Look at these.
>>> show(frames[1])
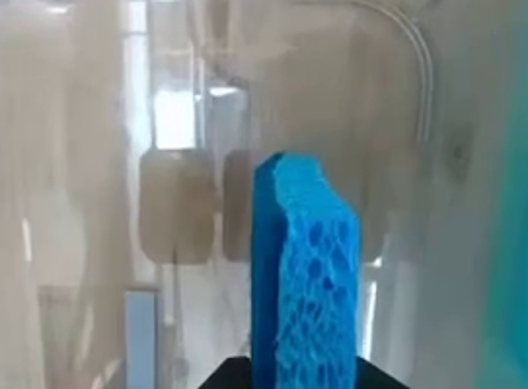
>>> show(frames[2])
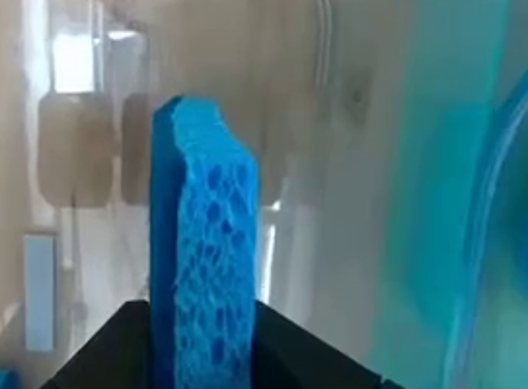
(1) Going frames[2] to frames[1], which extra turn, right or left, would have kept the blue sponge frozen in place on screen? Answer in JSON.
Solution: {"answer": "right"}
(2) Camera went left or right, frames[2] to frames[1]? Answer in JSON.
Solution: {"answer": "left"}
